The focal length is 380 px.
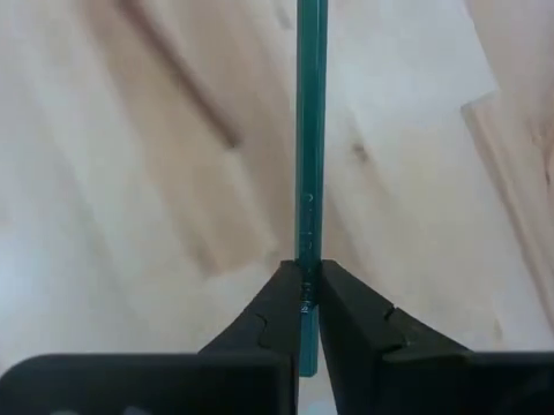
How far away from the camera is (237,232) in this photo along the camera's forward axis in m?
0.20

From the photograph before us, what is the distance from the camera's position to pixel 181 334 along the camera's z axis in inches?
8.13

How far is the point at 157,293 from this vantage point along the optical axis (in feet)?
0.68

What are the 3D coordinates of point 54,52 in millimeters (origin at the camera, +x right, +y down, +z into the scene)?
(-120, -84, 199)

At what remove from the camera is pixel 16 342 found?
214 millimetres

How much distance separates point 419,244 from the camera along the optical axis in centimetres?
19.4

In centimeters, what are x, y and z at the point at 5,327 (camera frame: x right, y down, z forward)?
(-15.8, 7.0, 21.4)

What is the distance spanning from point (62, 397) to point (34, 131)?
0.691 ft

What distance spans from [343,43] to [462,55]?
0.06 meters

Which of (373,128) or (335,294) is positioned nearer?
(335,294)

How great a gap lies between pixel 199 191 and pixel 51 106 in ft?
0.31

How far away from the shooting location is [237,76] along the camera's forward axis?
19.4cm

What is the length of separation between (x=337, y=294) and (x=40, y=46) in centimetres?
21.2

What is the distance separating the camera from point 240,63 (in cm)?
19.3

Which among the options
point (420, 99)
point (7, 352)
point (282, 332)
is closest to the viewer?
point (282, 332)

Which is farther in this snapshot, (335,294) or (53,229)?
(53,229)

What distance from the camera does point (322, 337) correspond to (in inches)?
3.59
